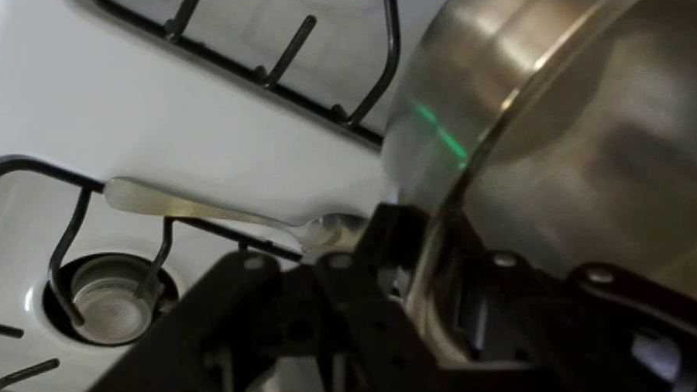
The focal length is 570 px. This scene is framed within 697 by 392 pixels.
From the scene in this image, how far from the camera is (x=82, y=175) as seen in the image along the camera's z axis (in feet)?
1.126

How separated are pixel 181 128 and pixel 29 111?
0.085m

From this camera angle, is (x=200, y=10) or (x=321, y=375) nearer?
(x=321, y=375)

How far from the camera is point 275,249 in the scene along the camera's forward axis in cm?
42.0

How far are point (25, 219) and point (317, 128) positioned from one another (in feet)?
0.657

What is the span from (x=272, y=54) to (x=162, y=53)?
6.7 cm

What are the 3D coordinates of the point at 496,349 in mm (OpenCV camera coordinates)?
(28, 29, 112)

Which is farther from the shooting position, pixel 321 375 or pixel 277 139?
pixel 277 139

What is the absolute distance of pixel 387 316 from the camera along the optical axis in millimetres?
101

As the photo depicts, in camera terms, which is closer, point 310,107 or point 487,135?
point 487,135

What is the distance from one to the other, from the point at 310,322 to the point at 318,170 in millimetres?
276

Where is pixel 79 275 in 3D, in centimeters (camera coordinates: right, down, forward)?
(-20.2, 6.0, 41.4)

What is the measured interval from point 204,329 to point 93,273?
355mm

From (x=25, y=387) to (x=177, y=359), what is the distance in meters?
0.441

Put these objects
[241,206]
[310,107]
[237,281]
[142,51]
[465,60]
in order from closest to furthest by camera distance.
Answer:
[237,281], [465,60], [142,51], [310,107], [241,206]

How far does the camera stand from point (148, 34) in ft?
1.001

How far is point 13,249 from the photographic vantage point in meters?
0.371

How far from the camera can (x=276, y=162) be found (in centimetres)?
37.3

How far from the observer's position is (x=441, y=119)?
0.141 m

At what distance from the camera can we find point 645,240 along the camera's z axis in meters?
0.250

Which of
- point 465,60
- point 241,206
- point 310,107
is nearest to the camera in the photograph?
point 465,60

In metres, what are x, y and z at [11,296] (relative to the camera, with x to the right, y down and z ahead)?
(-0.243, 0.073, 0.395)

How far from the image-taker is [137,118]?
0.330 m
